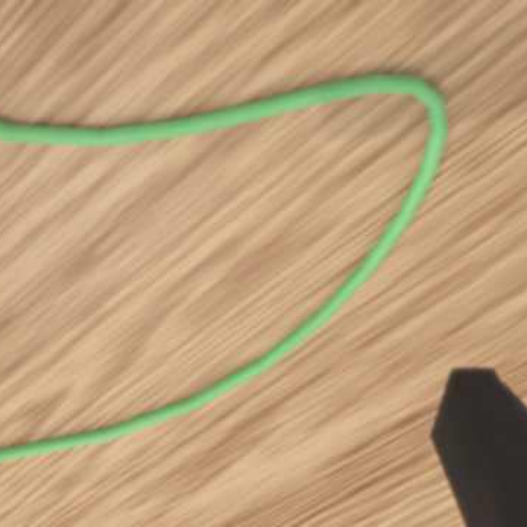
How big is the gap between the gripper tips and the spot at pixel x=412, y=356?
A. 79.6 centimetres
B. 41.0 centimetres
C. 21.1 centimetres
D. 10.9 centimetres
D
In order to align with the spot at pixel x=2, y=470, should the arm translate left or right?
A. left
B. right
A
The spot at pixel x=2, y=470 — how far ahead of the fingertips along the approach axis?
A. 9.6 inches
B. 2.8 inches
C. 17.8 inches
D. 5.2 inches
B
